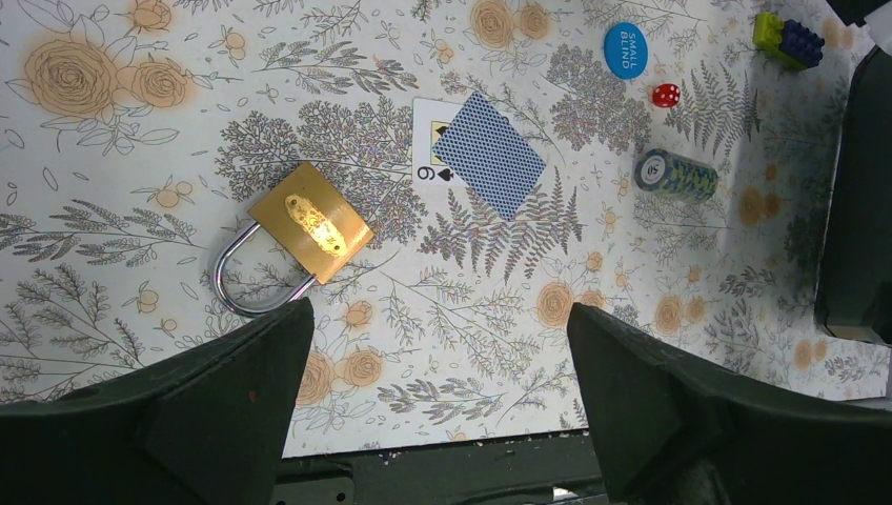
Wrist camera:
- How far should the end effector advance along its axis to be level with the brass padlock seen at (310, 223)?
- Around 11.9 cm.
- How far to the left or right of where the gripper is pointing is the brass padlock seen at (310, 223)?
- 8.5 cm to the left.
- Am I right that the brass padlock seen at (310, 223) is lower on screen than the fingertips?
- No.
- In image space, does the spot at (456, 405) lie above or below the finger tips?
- Below.
